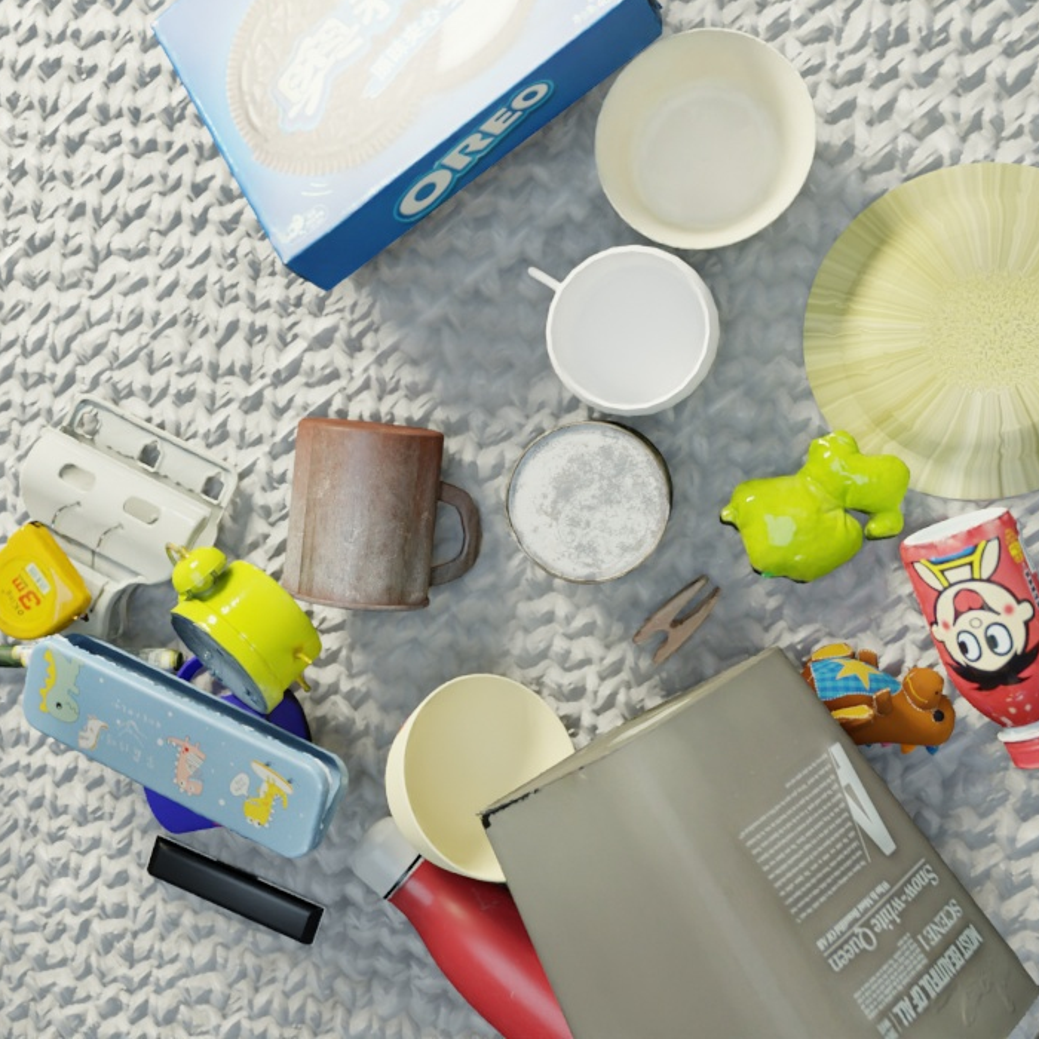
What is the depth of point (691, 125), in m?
0.719
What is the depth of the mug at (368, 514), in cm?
81.1
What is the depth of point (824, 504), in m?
0.750
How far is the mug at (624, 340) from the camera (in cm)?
76.9
